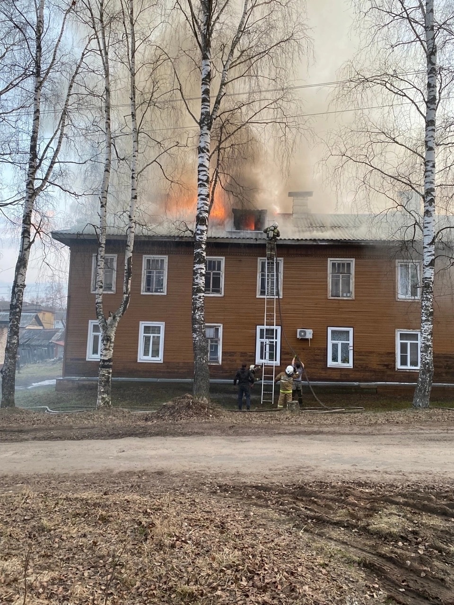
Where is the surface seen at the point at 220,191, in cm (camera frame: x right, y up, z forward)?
(-24, 391, 1434)

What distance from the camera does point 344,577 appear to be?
3.00 meters

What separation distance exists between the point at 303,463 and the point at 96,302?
26.2 ft

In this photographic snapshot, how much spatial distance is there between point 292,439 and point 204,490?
283cm

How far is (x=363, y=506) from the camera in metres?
4.24

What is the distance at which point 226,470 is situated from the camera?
18.2 feet

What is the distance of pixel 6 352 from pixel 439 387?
15725 millimetres

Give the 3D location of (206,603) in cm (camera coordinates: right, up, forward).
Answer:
(-13, -197, 267)

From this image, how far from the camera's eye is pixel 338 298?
17.2 m

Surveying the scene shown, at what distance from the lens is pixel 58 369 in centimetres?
3544

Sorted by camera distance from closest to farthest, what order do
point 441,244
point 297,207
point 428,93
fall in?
point 428,93
point 441,244
point 297,207

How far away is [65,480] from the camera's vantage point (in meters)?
5.31

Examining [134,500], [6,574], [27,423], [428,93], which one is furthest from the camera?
[428,93]

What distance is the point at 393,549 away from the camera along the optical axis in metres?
3.42

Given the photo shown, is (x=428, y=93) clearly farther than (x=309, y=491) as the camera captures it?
Yes

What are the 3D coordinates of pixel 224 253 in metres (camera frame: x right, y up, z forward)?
(-0.09, 2.14, 17.62)

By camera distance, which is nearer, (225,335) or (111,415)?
(111,415)

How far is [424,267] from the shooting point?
431 inches

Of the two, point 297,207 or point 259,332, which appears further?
point 297,207

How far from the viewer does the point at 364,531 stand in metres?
3.75

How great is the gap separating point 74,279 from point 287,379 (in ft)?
35.0

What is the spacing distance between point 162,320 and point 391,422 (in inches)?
435

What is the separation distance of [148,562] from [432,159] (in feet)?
37.8
